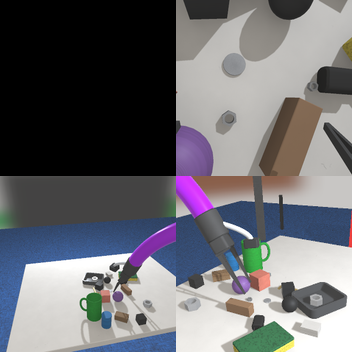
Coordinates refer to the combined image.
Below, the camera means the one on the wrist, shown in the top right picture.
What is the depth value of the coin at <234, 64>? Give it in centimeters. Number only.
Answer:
15.6
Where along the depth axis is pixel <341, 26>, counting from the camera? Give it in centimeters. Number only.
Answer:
19.7
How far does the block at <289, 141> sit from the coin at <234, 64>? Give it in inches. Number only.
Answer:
3.4
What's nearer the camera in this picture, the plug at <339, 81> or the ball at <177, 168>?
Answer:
ball
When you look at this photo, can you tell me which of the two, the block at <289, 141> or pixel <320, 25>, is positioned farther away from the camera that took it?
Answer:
pixel <320, 25>
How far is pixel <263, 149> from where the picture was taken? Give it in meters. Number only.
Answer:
0.163
